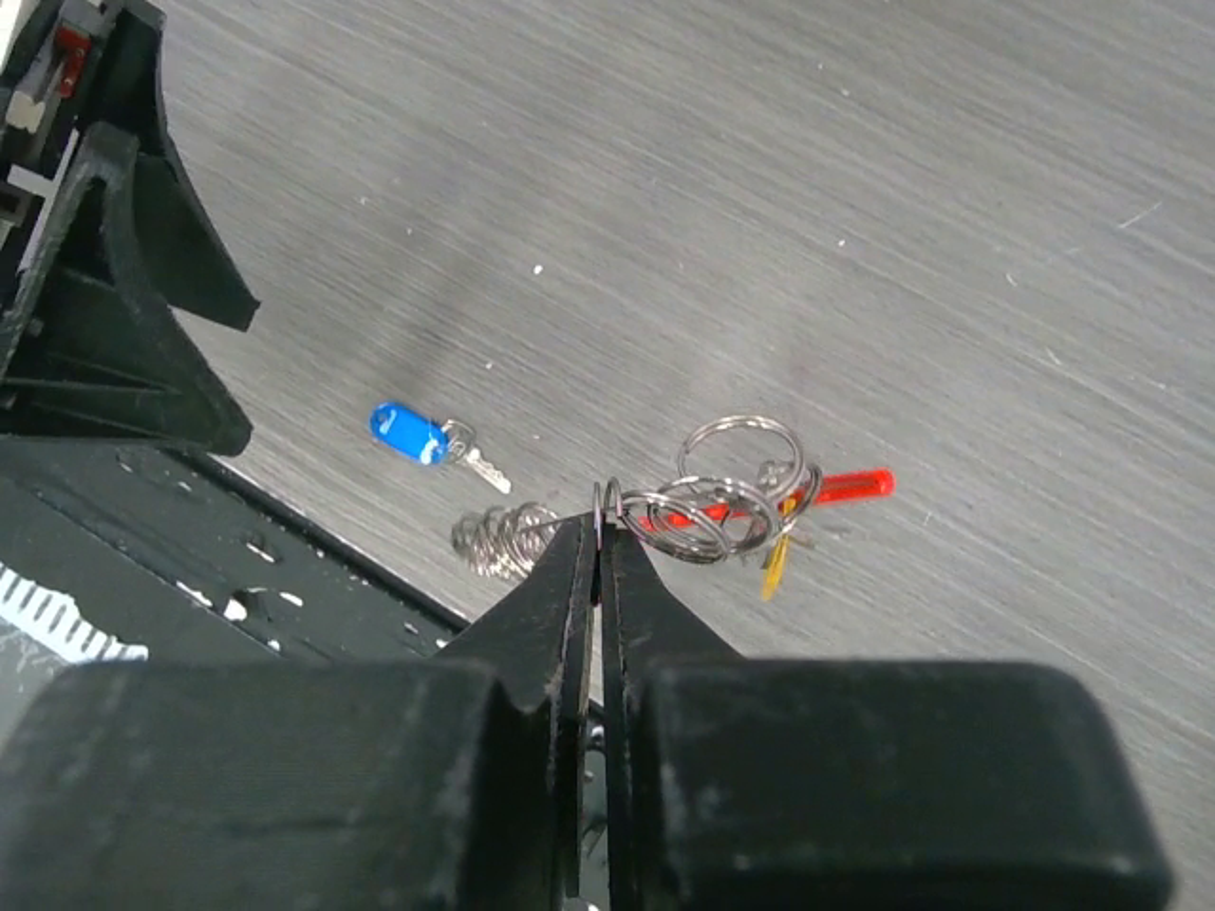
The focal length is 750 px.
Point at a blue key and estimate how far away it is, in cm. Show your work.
Pixel: (399, 427)
Edge pixels: (372, 415), (447, 452)
Span in the image = sqrt((447 - 372)^2 + (452 - 415)^2) = 84 px
True span: about 4.9 cm
Depth = focal length * true span / span in the image = 750 * 4.9 / 84 = 43.8 cm
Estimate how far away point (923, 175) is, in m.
0.420
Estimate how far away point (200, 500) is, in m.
0.425
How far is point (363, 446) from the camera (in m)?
0.423
